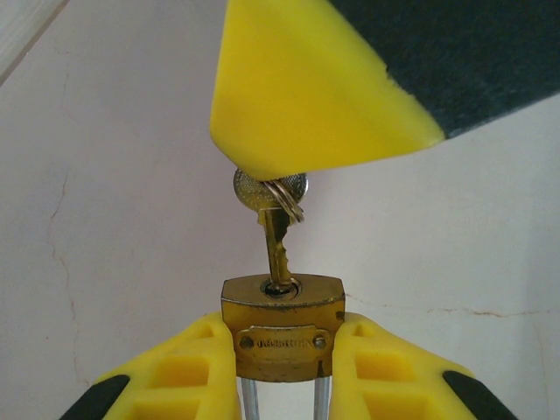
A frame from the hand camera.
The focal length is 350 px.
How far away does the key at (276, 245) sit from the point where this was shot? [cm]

around 8 centimeters

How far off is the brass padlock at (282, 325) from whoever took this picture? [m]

around 0.08 meters

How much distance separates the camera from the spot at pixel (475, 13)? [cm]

around 4 centimeters

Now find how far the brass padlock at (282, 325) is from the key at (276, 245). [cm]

around 2 centimeters

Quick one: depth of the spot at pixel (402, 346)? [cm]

around 7 centimeters

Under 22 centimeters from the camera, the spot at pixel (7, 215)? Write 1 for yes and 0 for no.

0

